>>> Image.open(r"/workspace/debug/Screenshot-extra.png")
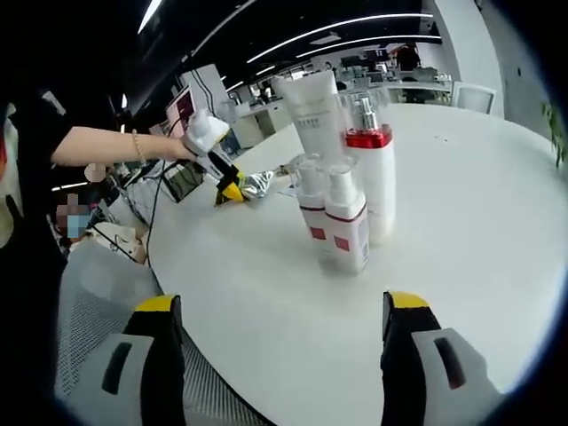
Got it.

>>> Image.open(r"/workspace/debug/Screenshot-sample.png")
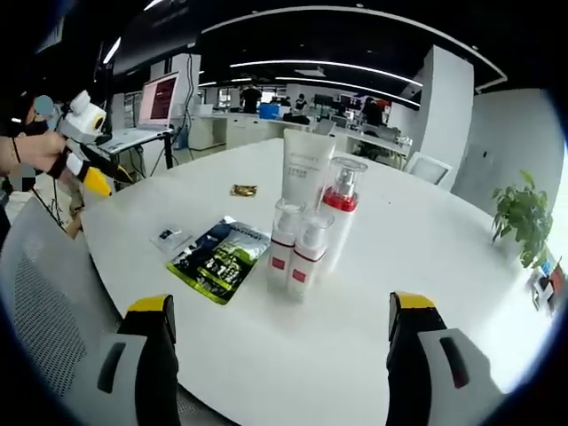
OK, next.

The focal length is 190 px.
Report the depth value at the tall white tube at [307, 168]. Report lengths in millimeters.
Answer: about 205 mm
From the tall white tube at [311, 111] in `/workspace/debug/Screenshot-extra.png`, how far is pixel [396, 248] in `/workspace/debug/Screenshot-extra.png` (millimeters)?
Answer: about 174 mm
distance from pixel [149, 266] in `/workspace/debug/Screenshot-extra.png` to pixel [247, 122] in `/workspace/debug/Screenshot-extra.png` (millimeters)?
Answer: about 3679 mm
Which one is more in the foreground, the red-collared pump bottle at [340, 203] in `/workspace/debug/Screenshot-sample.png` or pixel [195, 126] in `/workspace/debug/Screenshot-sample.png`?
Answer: the red-collared pump bottle at [340, 203] in `/workspace/debug/Screenshot-sample.png`
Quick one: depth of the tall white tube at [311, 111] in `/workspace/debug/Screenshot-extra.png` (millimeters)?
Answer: about 156 mm
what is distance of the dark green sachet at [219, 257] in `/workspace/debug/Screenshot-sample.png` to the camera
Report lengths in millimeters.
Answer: about 269 mm
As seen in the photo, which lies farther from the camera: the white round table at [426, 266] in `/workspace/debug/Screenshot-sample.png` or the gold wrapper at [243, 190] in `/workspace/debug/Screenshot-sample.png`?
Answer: the gold wrapper
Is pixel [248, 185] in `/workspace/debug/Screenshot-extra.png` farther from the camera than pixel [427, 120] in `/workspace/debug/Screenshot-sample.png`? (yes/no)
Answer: no
